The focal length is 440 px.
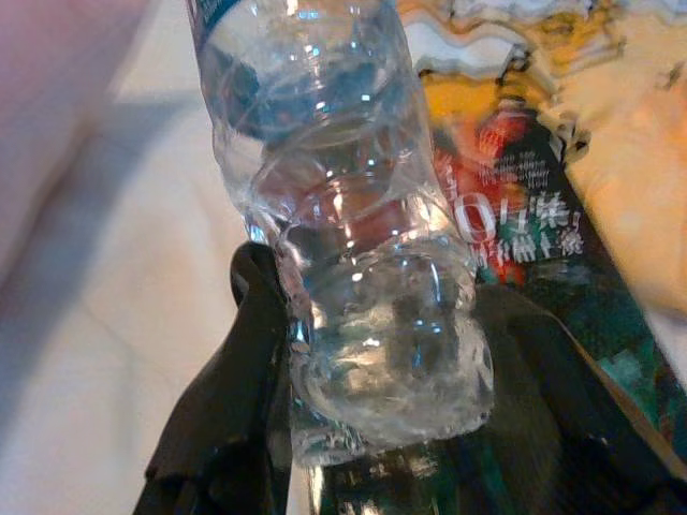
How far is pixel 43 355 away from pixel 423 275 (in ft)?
0.581

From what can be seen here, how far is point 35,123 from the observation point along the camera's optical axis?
175 mm

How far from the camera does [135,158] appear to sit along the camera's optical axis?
270 millimetres

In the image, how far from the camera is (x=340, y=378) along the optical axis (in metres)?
0.088

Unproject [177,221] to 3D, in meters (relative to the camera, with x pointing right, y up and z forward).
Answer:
(-0.093, 0.021, 0.236)

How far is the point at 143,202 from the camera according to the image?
0.246 metres

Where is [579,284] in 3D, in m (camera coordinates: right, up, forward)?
(0.100, -0.011, 0.187)

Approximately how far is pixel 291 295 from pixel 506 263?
0.132 m

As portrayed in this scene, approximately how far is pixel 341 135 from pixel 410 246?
0.101 feet

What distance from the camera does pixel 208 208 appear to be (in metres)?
0.243

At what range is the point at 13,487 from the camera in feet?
0.503

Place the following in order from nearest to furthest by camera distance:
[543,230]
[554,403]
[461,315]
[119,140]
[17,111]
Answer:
[554,403]
[461,315]
[17,111]
[543,230]
[119,140]

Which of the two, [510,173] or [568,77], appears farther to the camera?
[568,77]

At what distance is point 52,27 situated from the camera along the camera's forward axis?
18.5 centimetres

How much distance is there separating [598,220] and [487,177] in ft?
0.182

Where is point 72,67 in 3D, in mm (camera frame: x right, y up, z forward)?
(-125, 87, 194)

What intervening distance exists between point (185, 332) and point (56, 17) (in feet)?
0.491

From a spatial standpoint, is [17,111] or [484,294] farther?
[17,111]

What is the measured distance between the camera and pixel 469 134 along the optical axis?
9.30 inches

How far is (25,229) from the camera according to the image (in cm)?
18.5

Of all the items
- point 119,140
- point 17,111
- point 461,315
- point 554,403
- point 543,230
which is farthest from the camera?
point 119,140

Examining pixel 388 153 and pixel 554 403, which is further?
pixel 388 153

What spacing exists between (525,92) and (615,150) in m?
0.093
